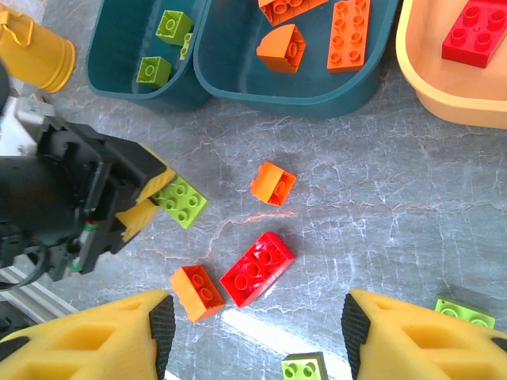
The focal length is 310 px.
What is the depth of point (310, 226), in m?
0.271
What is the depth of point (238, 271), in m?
0.276
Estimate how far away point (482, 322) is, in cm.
19.1
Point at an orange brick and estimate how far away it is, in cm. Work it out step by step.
Location: (201, 300)
Opposite edges: (183, 267), (210, 316)
Size in pixels = sqrt((210 - 183)^2 + (316 - 267)^2) = 56 px
Actual size: about 5.2 cm
Depth = focal length * actual size / size in pixels = 310 * 5.2 / 56 = 28.8 cm
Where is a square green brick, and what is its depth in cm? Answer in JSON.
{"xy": [465, 313], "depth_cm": 19.6}
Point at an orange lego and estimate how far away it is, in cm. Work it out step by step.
Location: (349, 28)
Opposite edges: (330, 34), (366, 37)
Size in pixels = sqrt((366 - 330)^2 + (37 - 34)^2) = 36 px
Actual size: about 3.1 cm
Depth = focal length * actual size / size in pixels = 310 * 3.1 / 36 = 26.7 cm
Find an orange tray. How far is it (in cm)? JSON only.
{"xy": [436, 77], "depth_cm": 23.8}
